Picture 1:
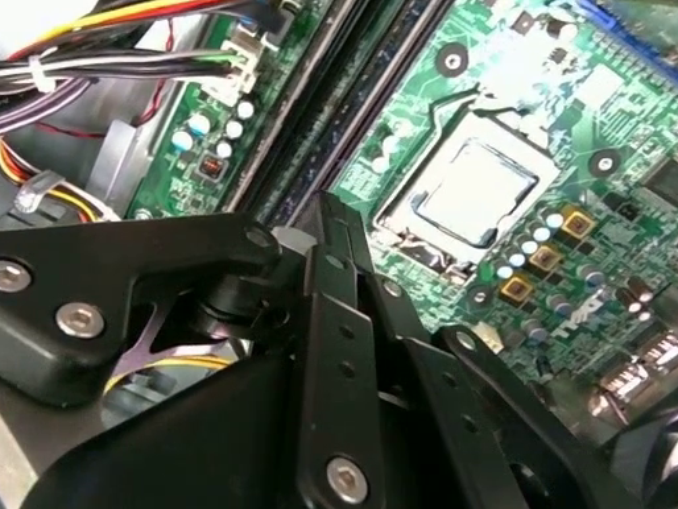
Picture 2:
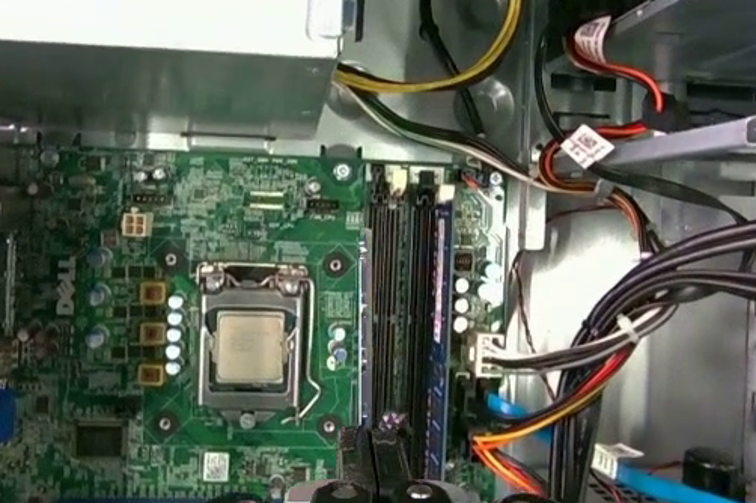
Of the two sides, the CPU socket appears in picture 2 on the left.
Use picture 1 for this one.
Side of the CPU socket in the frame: right.
